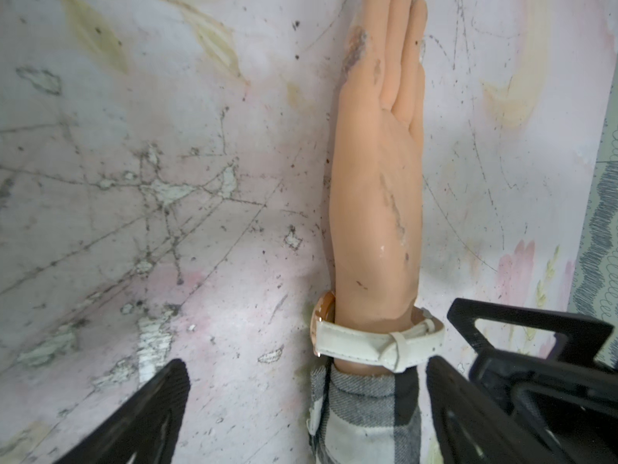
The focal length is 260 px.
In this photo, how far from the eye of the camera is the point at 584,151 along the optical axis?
0.39 metres

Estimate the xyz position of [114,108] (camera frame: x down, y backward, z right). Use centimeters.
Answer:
(-4.3, -9.5, -7.2)

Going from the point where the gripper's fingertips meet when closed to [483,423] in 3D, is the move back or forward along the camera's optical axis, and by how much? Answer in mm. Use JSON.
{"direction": "back", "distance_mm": 28}

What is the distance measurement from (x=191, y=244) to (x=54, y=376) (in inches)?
2.59

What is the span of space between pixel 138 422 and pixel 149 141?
8.9 centimetres

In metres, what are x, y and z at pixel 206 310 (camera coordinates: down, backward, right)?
(0.035, -0.125, -0.049)

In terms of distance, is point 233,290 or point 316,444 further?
point 316,444

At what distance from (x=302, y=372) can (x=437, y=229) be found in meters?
0.15

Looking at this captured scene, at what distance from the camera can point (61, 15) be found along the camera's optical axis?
0.275ft

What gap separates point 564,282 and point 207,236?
0.58 metres

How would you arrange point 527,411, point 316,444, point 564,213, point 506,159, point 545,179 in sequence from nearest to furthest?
point 527,411 → point 316,444 → point 506,159 → point 545,179 → point 564,213

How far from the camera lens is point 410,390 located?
0.431 feet

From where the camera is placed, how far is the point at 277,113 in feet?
0.42

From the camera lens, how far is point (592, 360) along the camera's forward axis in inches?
5.90

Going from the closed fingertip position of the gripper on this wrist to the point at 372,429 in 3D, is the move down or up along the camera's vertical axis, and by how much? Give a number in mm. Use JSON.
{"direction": "down", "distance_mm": 40}

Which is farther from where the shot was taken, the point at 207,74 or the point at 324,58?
the point at 324,58

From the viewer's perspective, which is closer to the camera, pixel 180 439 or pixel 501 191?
pixel 180 439

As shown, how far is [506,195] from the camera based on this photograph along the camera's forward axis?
27.8cm

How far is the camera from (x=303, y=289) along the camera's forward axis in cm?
15.3

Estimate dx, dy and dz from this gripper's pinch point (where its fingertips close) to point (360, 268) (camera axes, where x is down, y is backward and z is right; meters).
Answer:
(-0.032, -0.028, 0.025)

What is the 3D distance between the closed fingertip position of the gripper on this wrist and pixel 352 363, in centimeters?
4.6

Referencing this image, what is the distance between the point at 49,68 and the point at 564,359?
0.27m

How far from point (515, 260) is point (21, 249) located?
41.5cm

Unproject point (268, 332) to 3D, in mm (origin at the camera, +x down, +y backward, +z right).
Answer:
(52, -145, -23)

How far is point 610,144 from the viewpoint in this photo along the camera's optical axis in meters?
0.49

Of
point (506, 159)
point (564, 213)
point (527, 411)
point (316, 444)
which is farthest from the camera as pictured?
point (564, 213)

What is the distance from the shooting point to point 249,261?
0.436 ft
